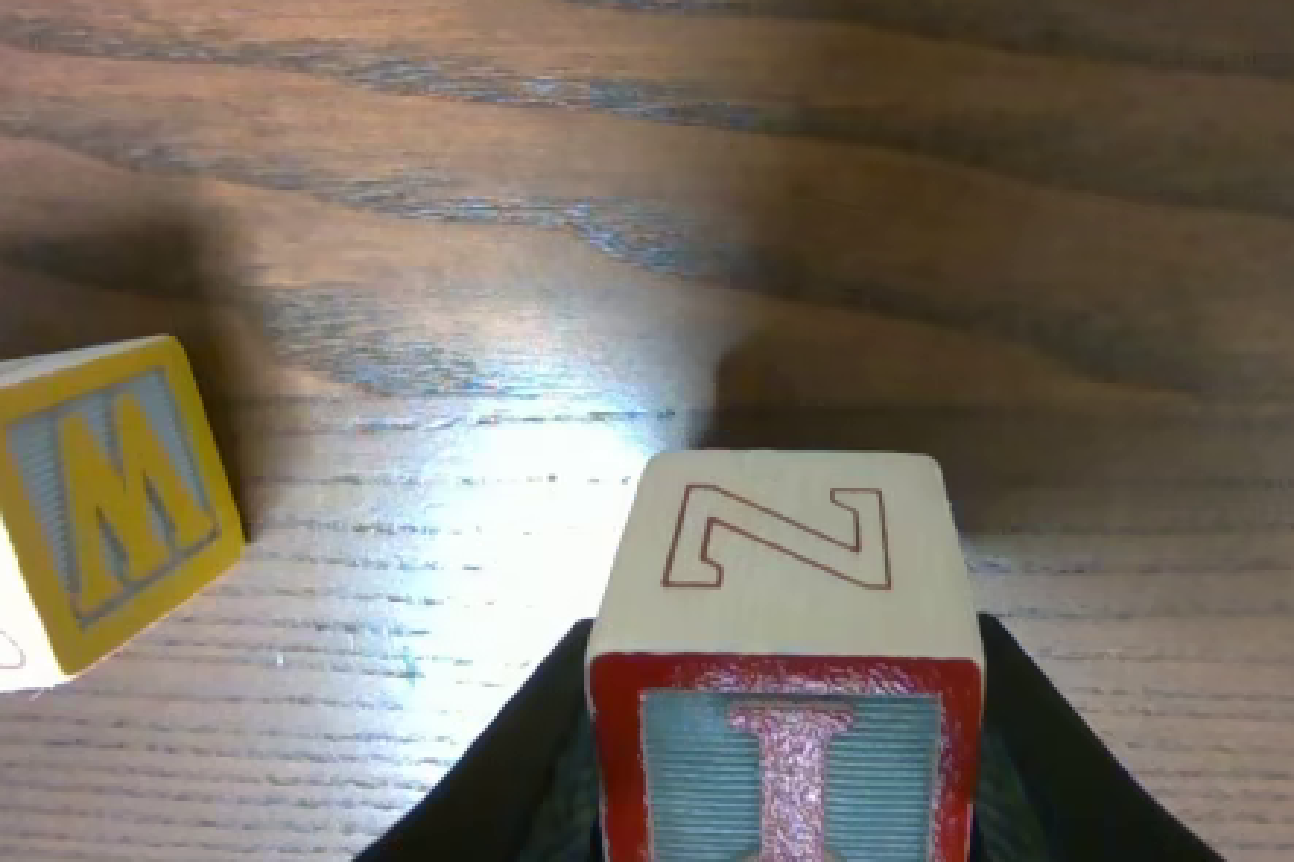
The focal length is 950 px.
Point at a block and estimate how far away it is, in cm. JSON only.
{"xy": [787, 653], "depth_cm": 6.8}
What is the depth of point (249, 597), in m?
0.121
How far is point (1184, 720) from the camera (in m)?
0.114
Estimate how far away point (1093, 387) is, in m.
0.106
